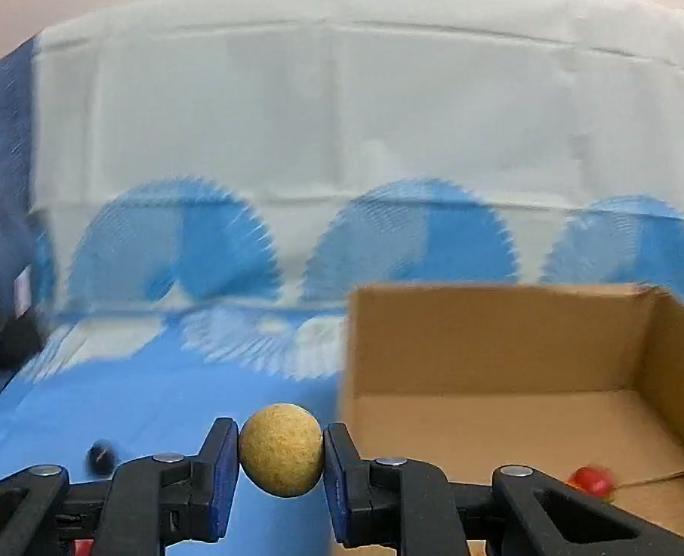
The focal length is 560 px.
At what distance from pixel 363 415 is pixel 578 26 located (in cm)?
57.8

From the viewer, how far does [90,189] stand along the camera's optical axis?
2.091 ft

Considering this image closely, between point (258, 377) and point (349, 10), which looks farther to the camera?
point (349, 10)

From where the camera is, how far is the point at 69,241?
641 millimetres

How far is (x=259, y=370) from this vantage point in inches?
22.14

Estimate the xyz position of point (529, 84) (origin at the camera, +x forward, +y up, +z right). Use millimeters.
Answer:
(663, 246, 243)

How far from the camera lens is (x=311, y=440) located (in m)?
0.125

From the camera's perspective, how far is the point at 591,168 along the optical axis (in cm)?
67.9

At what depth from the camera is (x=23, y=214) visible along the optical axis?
2.121ft

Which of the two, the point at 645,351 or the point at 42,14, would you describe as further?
the point at 42,14

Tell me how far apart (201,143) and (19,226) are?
26.3cm

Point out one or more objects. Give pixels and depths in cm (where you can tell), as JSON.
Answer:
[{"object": "small dark fruit", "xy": [100, 457]}, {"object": "red fruit", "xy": [591, 480]}, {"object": "yellow-brown round fruit", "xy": [281, 449], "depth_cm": 12.2}]

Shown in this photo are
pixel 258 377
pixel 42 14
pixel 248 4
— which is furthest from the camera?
pixel 42 14

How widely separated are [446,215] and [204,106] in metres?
0.320

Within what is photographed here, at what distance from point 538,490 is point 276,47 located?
2.127 feet

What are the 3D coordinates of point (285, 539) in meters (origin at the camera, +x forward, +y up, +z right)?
(0.361, -0.181, -0.036)

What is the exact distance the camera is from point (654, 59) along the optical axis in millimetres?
664

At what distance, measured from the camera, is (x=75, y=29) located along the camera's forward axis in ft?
2.082
